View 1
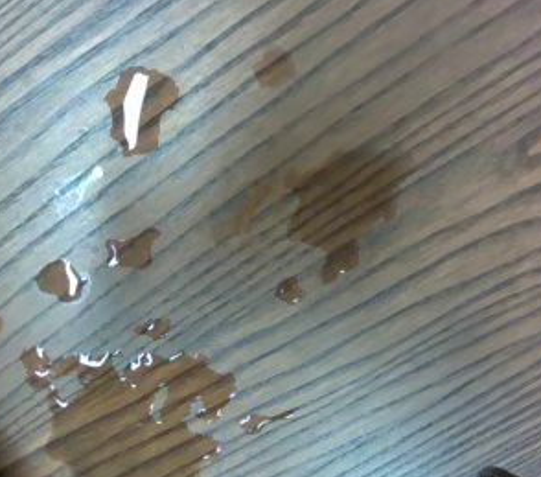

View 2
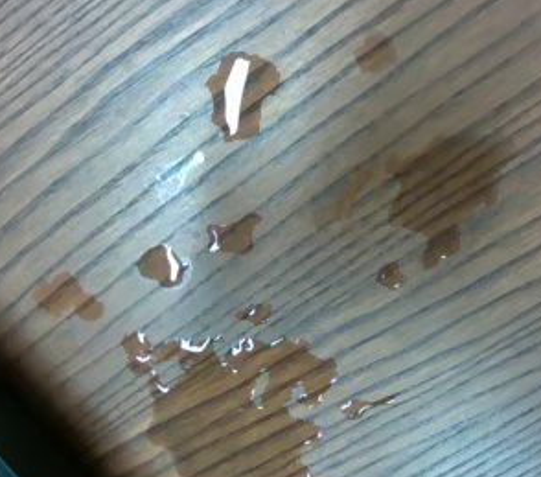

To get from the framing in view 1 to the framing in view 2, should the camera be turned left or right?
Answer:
Left.
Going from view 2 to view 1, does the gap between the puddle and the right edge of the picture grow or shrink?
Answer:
Grow.
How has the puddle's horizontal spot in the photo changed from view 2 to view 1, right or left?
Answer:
Left.
